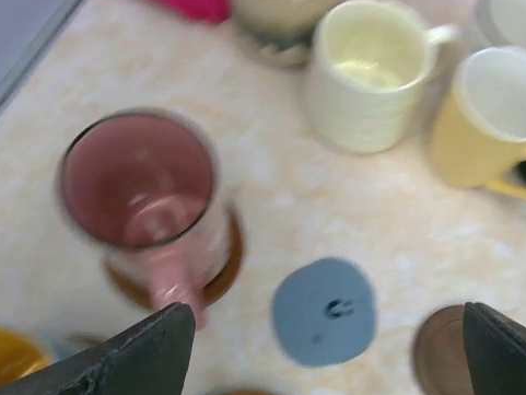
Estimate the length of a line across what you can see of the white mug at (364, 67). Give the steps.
Actual size ≈ 9.4 cm
Opposite edges: (314, 36), (419, 101)
Size in the image = √((419 − 314)² + (101 − 36)²) = 123 px
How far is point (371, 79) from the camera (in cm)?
44.3
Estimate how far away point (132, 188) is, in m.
0.334
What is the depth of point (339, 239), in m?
0.399
